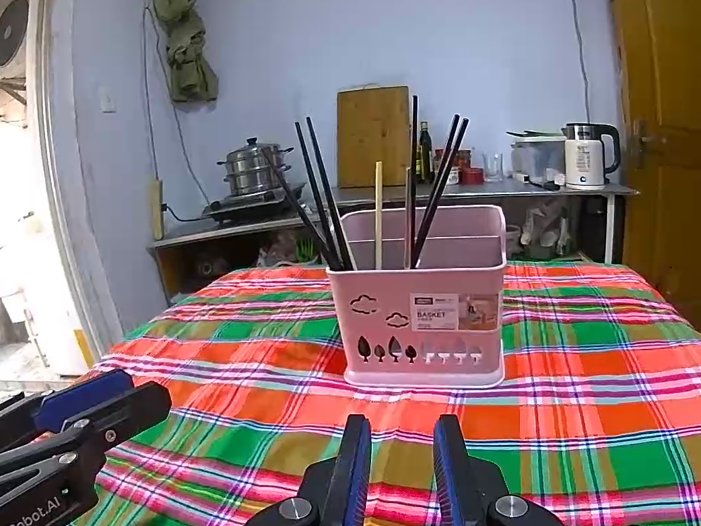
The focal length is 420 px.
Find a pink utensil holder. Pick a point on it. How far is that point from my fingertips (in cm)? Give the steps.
Where the fingertips would meet: at (401, 438), depth: about 12.9 cm
Pink utensil holder: at (425, 326), depth: about 34.0 cm
Ahead = object depth - fingertip depth = 34.0 - 12.9 = 21.1 cm
Right of the fingertips: about 2.2 cm
Down from the fingertips: about -3.5 cm
Distance = sqrt(ahead^2 + right^2 + down^2) = sqrt(21.1^2 + 2.2^2 + (-3.5)^2) = 21.5 cm
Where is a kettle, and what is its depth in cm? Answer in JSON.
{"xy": [586, 171], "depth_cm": 124.7}
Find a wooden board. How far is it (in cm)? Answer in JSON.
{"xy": [373, 116], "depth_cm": 158.5}
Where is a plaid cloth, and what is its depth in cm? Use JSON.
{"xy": [620, 417], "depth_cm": 28.0}
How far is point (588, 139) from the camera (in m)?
1.21
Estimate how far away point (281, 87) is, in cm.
158.1
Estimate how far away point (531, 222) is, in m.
1.61
